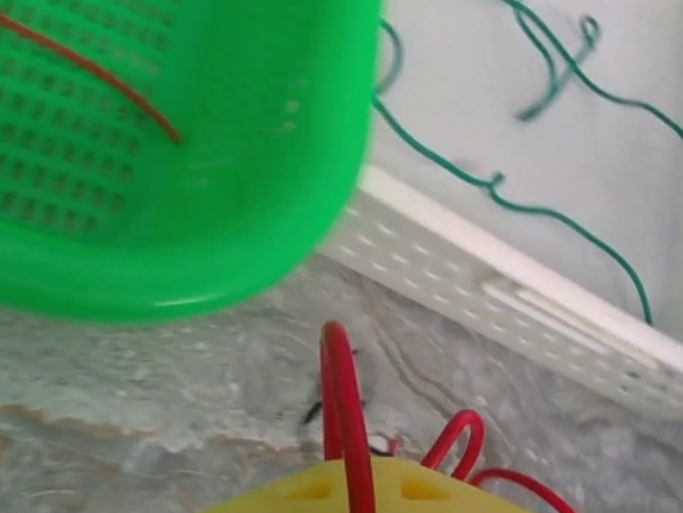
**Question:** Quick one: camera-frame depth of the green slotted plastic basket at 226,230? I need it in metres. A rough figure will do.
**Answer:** Approximately 0.15 metres

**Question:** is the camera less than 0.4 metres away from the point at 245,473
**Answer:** Yes

